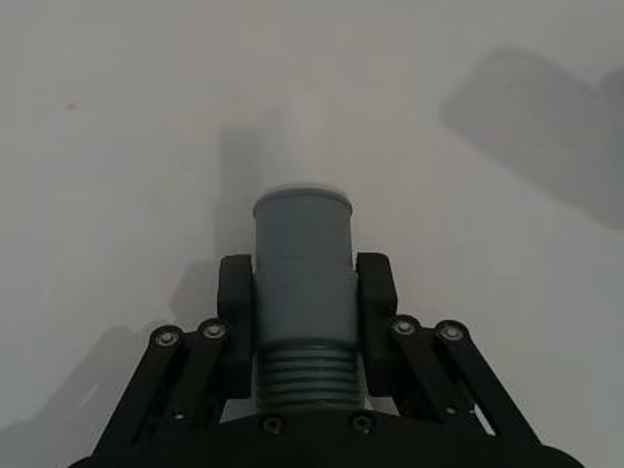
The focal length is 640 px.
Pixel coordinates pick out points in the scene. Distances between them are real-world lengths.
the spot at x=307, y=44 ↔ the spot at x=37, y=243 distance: 8.8 centimeters
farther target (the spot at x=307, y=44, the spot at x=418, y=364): The spot at x=307, y=44
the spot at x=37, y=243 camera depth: 13.5 centimeters
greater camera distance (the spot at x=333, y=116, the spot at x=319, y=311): The spot at x=333, y=116
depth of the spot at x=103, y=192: 14.2 centimeters
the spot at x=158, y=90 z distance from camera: 15.7 centimeters
